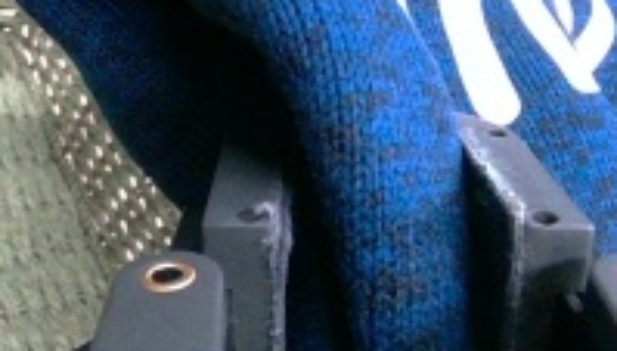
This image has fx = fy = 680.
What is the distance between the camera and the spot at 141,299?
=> Along the camera's viewing axis, the spot at 141,299 is 2.6 inches out.
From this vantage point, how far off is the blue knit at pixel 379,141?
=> From where the picture was taken, the blue knit at pixel 379,141 is about 3.2 inches away.
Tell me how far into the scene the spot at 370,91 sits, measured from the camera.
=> The depth at the spot at 370,91 is 3.2 inches.
